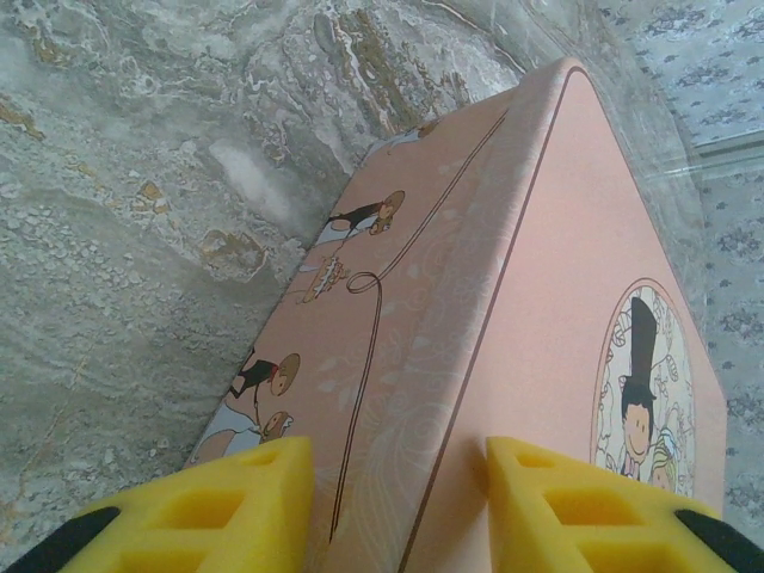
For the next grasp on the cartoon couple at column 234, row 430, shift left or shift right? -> The cartoon couple at column 234, row 430? left.
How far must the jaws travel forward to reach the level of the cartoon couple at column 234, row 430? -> 2.8 centimeters in the pointing direction.
